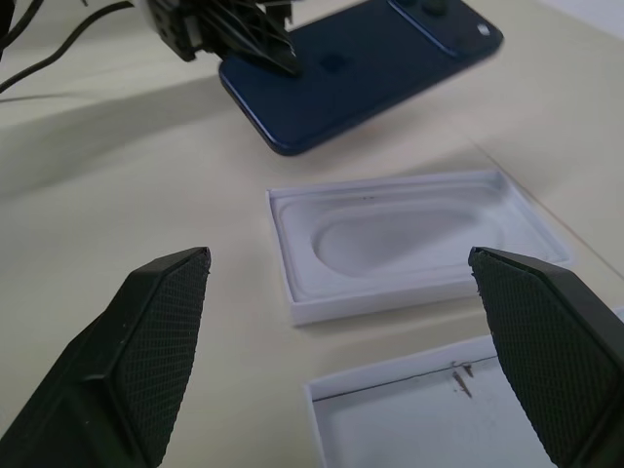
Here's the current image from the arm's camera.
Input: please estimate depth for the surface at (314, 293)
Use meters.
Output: About 0.229 m.
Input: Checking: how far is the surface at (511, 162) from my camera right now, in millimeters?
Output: About 332 mm.
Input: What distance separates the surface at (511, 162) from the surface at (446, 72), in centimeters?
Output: About 15.3 cm.
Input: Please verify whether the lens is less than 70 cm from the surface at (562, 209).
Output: Yes.
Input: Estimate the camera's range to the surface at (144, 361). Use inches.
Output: About 2.5 in.
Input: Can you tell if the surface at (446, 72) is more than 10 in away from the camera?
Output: No.
